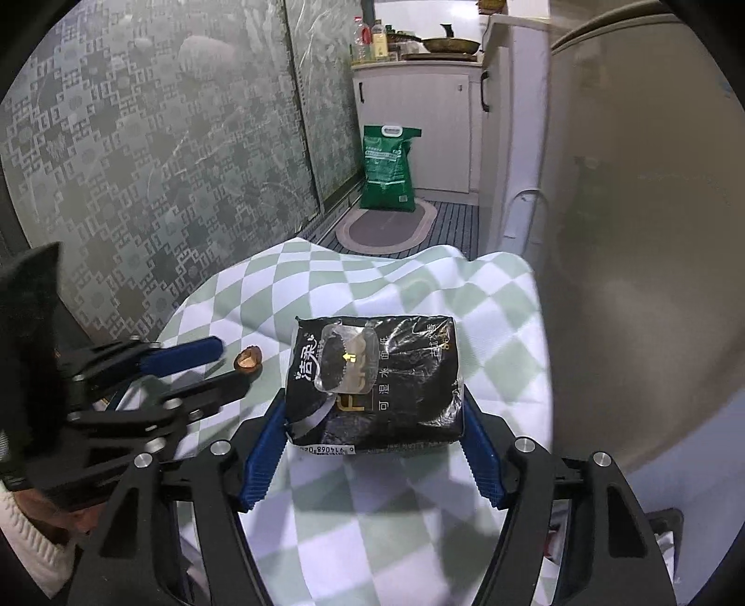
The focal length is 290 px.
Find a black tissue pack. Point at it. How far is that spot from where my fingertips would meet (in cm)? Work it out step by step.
Where the fingertips would meet: pixel (374, 393), depth: about 12.9 cm
Black tissue pack: pixel (368, 383), depth: about 9.9 cm
Ahead = object depth - fingertip depth = 9.9 - 12.9 = -3.0 cm
Right of the fingertips: about -0.2 cm
Down from the fingertips: about -1.2 cm
Total distance = sqrt(ahead^2 + right^2 + down^2) = sqrt((-3.0)^2 + (-0.2)^2 + (-1.2)^2) = 3.2 cm
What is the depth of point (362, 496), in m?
0.116
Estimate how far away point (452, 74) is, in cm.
86.0
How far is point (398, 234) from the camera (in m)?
1.139
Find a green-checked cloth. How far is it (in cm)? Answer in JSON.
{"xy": [394, 529], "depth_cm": 10.2}
